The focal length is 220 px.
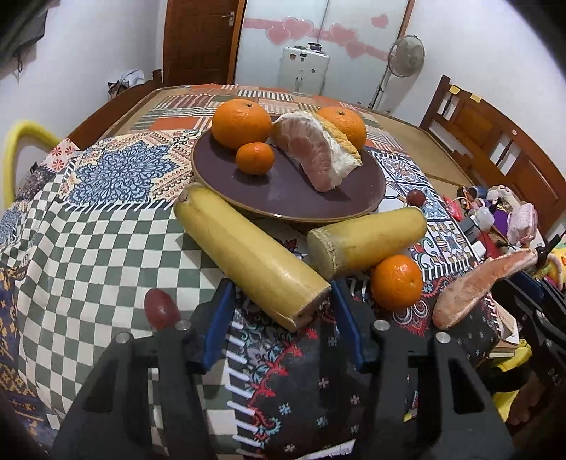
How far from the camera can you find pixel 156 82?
0.879m

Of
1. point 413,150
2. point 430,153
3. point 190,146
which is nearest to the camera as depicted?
point 190,146

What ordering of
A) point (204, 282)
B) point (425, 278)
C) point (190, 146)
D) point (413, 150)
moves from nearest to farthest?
1. point (204, 282)
2. point (425, 278)
3. point (190, 146)
4. point (413, 150)

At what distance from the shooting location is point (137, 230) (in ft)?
0.466

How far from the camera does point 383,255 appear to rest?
0.426 feet

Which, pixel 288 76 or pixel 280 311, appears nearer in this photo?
pixel 280 311

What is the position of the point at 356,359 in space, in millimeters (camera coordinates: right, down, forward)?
(26, 48, 65)

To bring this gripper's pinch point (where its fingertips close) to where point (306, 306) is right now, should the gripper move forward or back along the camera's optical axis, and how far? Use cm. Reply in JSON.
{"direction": "back", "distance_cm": 3.4}

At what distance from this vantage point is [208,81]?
2030 mm

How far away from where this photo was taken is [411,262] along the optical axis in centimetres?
12.1

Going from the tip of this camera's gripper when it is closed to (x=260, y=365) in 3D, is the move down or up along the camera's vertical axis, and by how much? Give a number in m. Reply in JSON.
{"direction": "down", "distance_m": 0.039}

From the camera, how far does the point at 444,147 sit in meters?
1.138

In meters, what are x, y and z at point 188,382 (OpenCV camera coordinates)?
(-0.028, 0.046, 0.048)

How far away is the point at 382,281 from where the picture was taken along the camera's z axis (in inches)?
4.75

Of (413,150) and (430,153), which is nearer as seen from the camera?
(413,150)

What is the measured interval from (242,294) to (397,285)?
9.5 centimetres

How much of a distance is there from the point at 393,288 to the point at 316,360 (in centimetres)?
6.1

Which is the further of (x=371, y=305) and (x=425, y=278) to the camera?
(x=425, y=278)

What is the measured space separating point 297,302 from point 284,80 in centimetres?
178.3

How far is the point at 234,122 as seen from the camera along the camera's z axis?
0.184 meters

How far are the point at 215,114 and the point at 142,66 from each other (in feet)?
8.080

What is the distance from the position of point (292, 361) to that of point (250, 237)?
7.2 cm

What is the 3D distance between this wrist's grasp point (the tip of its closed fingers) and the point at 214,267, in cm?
4.6

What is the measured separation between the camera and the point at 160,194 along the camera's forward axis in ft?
0.566

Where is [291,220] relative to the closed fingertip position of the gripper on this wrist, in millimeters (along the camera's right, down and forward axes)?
(5, -40, 11)

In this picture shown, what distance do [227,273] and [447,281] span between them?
196 mm

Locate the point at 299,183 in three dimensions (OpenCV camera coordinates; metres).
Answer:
(0.015, -0.041, 0.197)
